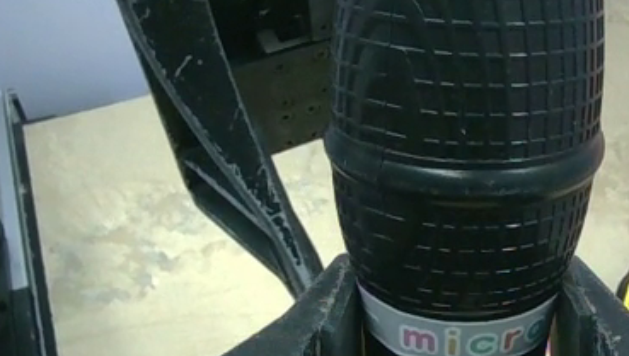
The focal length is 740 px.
Determine whether the surface at 183,247 is positioned farther from the camera than the surface at 459,4. Answer in JSON. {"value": true}
I need to know which is nearer the camera, the surface at 406,108 or the surface at 41,176. Answer in JSON. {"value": "surface at 406,108"}
What's the distance from my viewpoint to the surface at 520,80 (millimetres)? Answer in JSON. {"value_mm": 100}
Taking depth into account, what's the distance between the surface at 488,230 and the surface at 406,108 (millimetres)? Answer in JSON. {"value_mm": 22}
Depth estimate for the surface at 488,230, please. [millimetres] Answer in JSON. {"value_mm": 107}
Find the distance between the surface at 270,344 and the camera. [millimetres] Answer in JSON. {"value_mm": 99}
From the surface at 270,344, how far is the surface at 41,176 (millimetres)? Answer in JSON. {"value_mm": 608}
